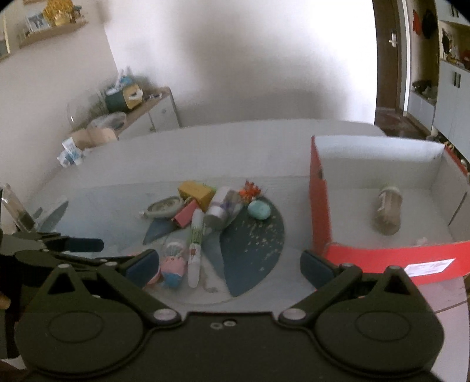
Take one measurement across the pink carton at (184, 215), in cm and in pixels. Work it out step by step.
True span ≈ 4.6 cm
Endpoints: (177, 223), (197, 205)
Span in the image = sqrt((197 - 177)^2 + (223 - 205)^2) = 27 px
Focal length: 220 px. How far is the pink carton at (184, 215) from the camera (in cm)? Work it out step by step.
Depth = focal length * true span / span in the image = 220 * 4.6 / 27 = 37.5 cm
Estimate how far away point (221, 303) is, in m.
0.251
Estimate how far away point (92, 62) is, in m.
0.714
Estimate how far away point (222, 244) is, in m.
0.316
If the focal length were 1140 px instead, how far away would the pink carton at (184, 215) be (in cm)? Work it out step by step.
Depth = focal length * true span / span in the image = 1140 * 4.6 / 27 = 194.2 cm
